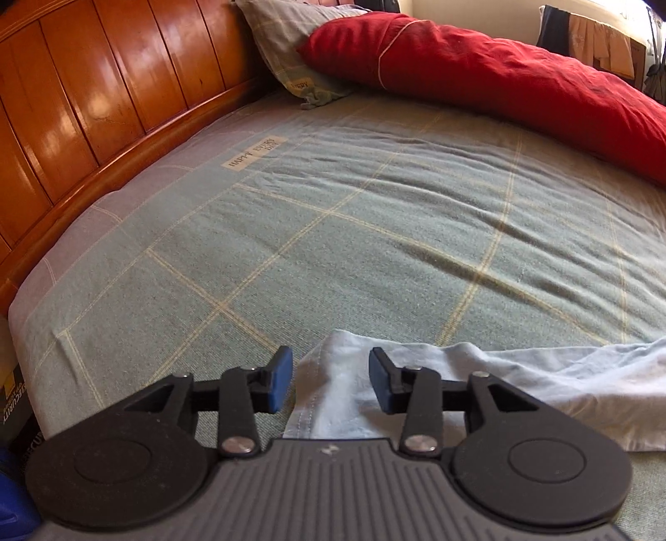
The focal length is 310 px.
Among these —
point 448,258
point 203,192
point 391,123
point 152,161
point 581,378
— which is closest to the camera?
point 581,378

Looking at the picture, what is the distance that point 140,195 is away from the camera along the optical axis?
44.7 cm

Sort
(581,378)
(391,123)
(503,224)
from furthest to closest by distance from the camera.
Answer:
1. (391,123)
2. (503,224)
3. (581,378)

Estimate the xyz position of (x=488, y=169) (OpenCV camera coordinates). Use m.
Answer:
(0.220, -0.154, 0.369)

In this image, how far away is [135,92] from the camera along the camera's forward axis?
47.6 cm

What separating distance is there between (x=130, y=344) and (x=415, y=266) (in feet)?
0.89

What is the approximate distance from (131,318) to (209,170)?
0.964 feet

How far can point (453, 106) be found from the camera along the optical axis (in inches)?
21.29

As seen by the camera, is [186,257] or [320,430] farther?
[186,257]

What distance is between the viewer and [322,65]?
615 mm

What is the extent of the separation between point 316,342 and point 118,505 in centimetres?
18.9

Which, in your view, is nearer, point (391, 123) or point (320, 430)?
point (320, 430)

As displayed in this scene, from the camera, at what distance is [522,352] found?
19.3 cm

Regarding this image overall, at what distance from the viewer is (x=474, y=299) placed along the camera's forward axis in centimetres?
23.1

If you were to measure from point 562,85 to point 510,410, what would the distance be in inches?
24.95

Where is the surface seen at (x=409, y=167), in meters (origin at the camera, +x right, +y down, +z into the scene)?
(0.105, -0.149, 0.382)

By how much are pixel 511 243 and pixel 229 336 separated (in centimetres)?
27.6

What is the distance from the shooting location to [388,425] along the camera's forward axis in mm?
173

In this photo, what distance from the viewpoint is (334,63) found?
0.60 m

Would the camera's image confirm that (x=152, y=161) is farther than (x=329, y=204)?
Yes

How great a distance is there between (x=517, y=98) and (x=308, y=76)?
480 millimetres

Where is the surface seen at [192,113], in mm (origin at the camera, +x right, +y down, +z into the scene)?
(-329, -401, 614)

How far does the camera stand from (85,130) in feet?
1.38
